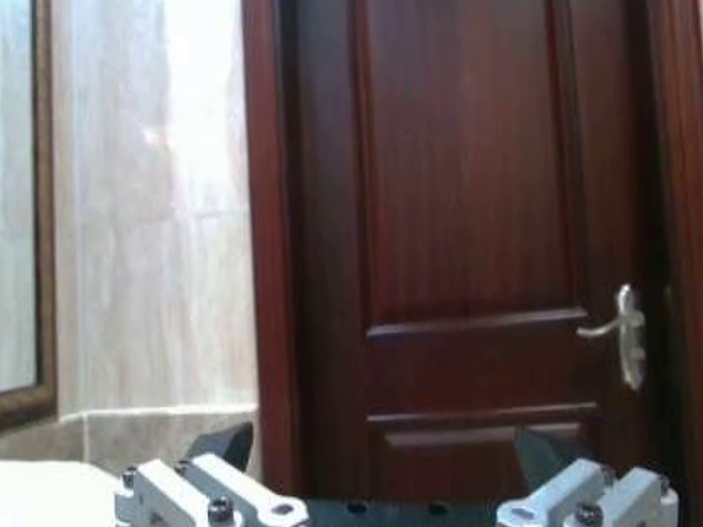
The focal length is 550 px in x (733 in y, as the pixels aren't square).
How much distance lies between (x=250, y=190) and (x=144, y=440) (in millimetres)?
411

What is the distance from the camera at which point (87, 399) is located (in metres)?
1.089

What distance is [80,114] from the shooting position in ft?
3.728

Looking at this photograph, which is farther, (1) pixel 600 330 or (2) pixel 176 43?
(2) pixel 176 43

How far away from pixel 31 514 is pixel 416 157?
2.531ft

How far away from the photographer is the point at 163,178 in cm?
109.4

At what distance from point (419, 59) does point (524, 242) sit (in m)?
0.340

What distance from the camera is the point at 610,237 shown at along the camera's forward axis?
3.325 ft

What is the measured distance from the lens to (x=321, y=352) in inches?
43.66

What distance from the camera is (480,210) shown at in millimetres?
1064

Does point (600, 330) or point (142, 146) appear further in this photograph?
point (142, 146)

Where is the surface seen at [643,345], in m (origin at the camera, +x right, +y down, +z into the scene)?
(0.528, 0.111, 0.988)

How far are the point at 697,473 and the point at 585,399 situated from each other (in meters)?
0.193

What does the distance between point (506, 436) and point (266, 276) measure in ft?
1.649

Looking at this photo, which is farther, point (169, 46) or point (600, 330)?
point (169, 46)

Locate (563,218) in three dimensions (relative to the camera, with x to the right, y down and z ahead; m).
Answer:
(0.401, -0.064, 1.033)

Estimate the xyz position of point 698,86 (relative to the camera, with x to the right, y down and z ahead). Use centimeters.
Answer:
(57.9, -22.1, 90.4)

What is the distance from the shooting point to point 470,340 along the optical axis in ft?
3.469

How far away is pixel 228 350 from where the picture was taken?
104.4 cm

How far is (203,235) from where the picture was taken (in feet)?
3.510

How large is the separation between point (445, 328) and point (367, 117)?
352 mm
